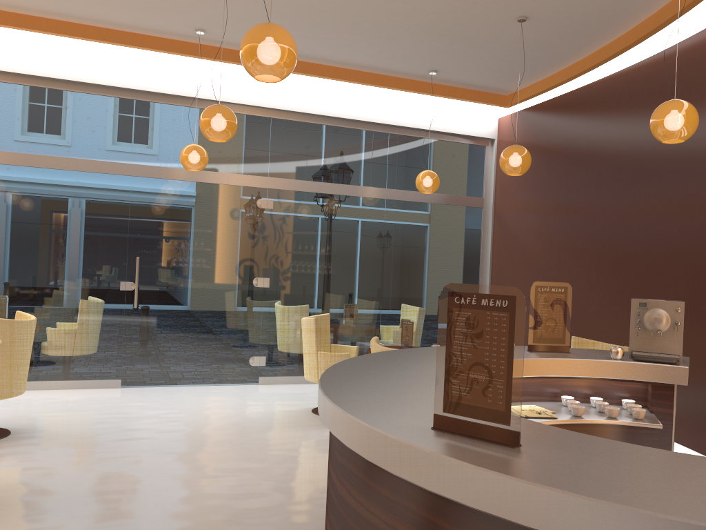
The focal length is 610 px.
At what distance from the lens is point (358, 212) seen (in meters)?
8.21

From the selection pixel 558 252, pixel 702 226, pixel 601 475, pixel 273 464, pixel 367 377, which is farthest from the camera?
pixel 558 252

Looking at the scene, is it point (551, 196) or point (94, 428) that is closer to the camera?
point (94, 428)

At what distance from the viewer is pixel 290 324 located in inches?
311

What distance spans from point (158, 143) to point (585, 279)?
5.24 metres

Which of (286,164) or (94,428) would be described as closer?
(94,428)

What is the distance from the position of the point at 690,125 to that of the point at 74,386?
21.6 feet

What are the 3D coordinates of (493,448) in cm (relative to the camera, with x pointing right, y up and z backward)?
(36, -47, -156)

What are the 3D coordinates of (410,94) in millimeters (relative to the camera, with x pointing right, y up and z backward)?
(764, 2265, -8116)

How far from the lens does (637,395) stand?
11.5ft

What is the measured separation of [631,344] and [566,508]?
252 centimetres

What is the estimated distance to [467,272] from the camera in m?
8.82

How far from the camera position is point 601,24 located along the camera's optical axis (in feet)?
19.4

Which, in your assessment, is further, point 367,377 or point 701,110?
point 701,110

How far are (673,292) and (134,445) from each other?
495cm

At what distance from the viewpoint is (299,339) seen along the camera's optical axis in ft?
26.1

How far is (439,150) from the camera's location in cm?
863

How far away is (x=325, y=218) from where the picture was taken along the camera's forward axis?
26.4ft

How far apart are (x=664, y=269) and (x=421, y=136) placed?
3837 millimetres

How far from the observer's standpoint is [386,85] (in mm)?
7765

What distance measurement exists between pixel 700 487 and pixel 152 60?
723cm

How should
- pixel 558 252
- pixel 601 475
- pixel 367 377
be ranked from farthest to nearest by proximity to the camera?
1. pixel 558 252
2. pixel 367 377
3. pixel 601 475

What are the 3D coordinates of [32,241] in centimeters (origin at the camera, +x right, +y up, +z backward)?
(-359, 27, -685)
